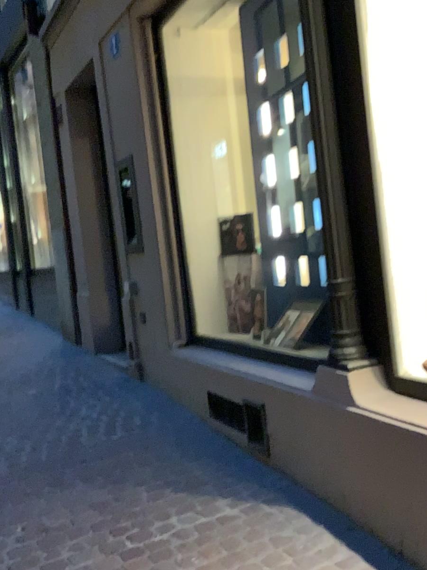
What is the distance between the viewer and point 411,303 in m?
2.80

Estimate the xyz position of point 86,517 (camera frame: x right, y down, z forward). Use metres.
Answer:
(-0.53, 0.97, 3.18)

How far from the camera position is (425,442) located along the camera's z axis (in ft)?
7.68

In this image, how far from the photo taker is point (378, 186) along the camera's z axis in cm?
274

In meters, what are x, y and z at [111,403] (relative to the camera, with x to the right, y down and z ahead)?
(-0.65, 0.76, 4.90)

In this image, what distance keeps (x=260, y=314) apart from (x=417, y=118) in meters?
2.04

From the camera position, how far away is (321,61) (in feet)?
9.19

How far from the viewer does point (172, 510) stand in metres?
3.16

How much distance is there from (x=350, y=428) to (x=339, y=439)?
0.11 meters

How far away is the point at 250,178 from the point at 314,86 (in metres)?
1.86

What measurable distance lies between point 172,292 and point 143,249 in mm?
387

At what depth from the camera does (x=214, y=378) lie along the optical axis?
13.7ft

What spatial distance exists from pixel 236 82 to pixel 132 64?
0.66 metres

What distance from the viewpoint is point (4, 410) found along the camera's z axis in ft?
16.1

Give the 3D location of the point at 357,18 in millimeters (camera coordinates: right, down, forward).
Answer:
(523, -967, 2736)

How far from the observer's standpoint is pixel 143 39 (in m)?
4.72

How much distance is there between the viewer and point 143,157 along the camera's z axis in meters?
4.82
